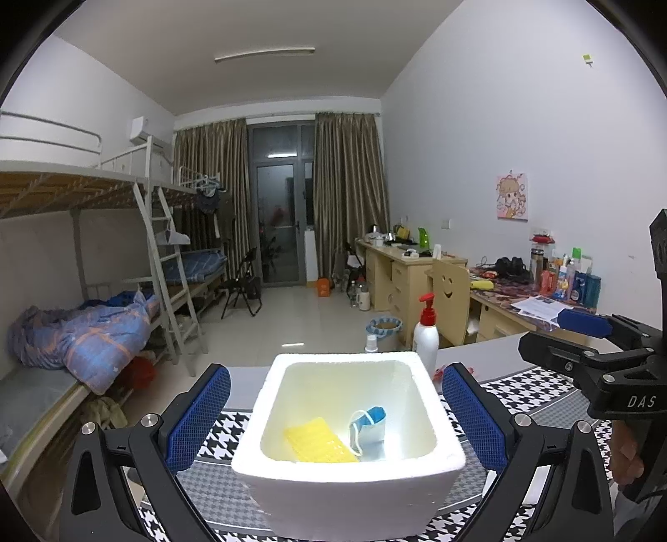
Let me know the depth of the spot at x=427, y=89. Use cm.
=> 197.7 cm
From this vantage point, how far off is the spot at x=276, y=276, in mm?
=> 4031 mm
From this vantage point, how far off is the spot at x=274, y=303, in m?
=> 3.283 m
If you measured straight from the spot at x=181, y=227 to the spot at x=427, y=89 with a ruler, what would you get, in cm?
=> 384.3 cm
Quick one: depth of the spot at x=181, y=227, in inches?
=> 134.2 in
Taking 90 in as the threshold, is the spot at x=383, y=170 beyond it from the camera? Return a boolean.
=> True
